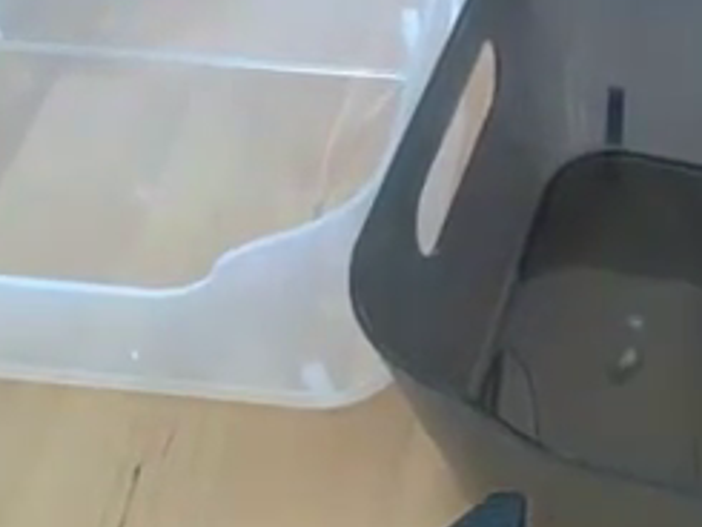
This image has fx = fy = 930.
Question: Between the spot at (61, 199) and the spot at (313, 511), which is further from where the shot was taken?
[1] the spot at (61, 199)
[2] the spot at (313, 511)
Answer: 1

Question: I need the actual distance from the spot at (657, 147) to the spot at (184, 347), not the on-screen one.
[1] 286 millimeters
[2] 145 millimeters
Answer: 2

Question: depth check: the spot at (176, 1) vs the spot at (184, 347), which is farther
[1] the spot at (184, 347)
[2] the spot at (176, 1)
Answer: 2

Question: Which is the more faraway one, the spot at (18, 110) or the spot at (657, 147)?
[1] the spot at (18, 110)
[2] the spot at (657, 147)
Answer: 1

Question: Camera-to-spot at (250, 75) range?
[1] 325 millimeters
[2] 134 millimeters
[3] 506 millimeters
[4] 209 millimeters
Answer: 1

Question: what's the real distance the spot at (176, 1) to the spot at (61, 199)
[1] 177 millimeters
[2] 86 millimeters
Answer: 2

